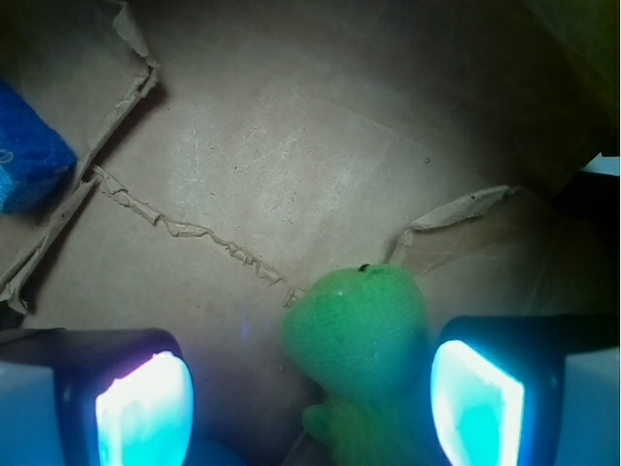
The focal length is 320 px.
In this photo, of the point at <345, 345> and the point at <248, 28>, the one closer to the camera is the point at <345, 345>.
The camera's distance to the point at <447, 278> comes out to 10.6cm.
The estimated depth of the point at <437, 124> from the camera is 10.9cm.
